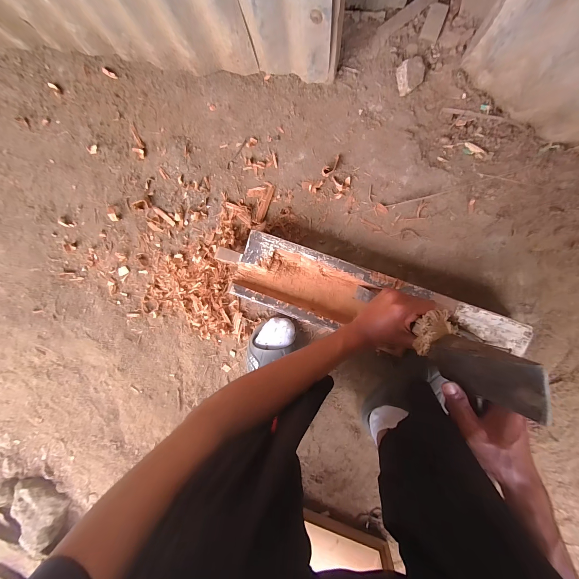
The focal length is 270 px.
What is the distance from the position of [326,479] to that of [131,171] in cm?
80.7

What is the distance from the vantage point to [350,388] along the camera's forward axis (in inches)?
23.05

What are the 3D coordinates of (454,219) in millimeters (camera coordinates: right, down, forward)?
(316, -133, 519)

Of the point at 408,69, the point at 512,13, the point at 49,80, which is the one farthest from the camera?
the point at 49,80

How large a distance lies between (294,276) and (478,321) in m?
0.343

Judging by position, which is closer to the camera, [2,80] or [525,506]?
[525,506]

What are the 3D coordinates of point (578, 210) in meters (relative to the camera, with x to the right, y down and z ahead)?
(0.529, -0.144, 0.499)

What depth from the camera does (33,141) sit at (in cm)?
57.6

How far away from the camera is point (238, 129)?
54.4cm

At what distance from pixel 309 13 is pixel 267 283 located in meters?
0.411

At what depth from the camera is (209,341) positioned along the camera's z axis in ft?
1.995

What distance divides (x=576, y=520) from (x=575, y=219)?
0.602m

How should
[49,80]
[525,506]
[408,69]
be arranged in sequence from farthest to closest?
[49,80] > [408,69] > [525,506]

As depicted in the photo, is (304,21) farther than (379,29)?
No

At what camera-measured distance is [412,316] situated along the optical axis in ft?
1.193

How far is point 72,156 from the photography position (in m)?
0.581

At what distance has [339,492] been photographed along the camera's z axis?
1.971 ft

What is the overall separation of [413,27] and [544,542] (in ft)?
2.505

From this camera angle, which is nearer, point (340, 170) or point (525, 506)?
point (525, 506)

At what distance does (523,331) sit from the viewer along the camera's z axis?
472 mm

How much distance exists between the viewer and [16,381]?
0.647m

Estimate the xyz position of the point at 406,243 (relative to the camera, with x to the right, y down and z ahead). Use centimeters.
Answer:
(23.2, -9.0, 53.6)

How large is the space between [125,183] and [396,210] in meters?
0.575
